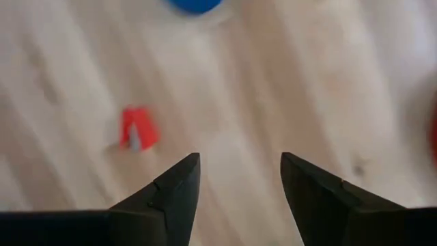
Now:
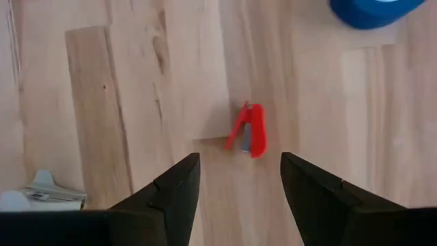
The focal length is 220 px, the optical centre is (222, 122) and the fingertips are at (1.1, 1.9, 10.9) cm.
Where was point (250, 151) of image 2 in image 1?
[144, 145]
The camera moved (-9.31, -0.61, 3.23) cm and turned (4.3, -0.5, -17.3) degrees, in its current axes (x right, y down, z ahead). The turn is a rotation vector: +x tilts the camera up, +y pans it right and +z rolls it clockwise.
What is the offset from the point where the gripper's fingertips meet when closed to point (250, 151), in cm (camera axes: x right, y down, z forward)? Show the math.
Same point in image 1: (144, 145)
Lens distortion: small
Corrected for the turn = (144, 145) rotated by (-4.3, 0.5, 17.3) degrees = (140, 137)
Shift in x = 140 - 250 = -110 px
Pixels from centre = 140 - 222 = -82 px
Depth = (focal length * move right - pixels from centre * move ahead) / shift = (220 * (-9.31) - (-82) * 3.23) / (-110) = (-2048.2 - (-264.86)) / (-110) = -1783.34 / (-110) = 16.2 cm
Right of the camera = (x - centre x) * depth / focal length = (250 - 222) * 16.2 / 220 = 2.1 cm
Down from the camera = (y - centre y) * depth / focal length = (151 - 122) * 16.2 / 220 = 2.1 cm
Offset = (right, down, depth) - fingertips = (2.1, 2.1, 16.2) - (1.1, 1.9, 10.9) = (1.0, 0.2, 5.3) cm
Between the fingers? no
